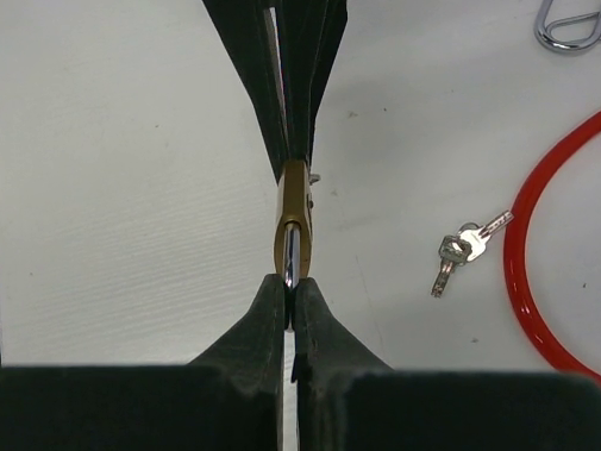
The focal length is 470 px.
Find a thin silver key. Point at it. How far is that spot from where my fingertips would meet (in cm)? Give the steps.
Where the fingertips would meet: at (292, 289), depth ≈ 14.9 cm
Thin silver key: at (455, 250), depth ≈ 29.6 cm
Forward = object depth - fingertip depth = 29.6 - 14.9 = 14.7 cm
Right of the fingertips ≈ 10.3 cm
Down from the fingertips ≈ -0.7 cm
Distance = √(forward² + right² + down²) = √(14.7² + 10.3² + (-0.7)²) = 18.0 cm
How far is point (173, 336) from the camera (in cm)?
29.5
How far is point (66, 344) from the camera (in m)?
0.298
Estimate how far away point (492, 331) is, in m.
0.286
